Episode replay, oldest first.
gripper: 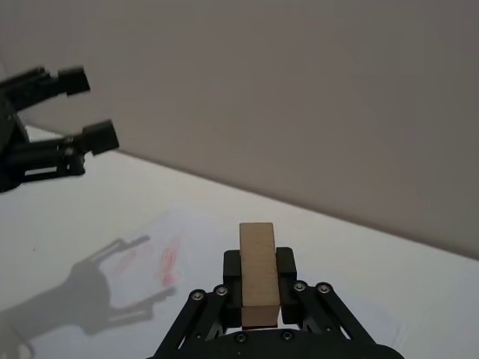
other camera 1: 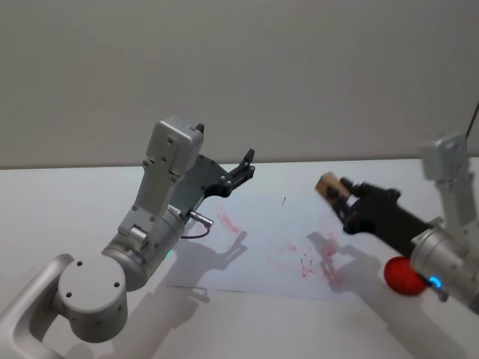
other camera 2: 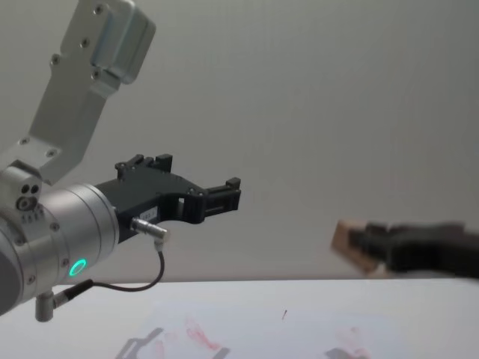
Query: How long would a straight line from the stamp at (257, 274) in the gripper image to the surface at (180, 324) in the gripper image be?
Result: 4.3cm.
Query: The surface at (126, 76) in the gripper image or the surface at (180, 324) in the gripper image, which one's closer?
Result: The surface at (180, 324) in the gripper image.
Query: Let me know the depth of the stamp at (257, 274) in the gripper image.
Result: 15.5cm.
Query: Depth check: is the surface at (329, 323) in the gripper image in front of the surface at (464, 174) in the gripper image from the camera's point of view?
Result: Yes.
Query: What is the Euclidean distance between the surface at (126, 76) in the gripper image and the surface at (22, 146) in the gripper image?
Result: 29.1cm.
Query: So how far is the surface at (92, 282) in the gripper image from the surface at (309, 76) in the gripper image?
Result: 30.4cm.
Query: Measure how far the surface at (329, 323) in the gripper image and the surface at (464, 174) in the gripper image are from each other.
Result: 26.5cm.
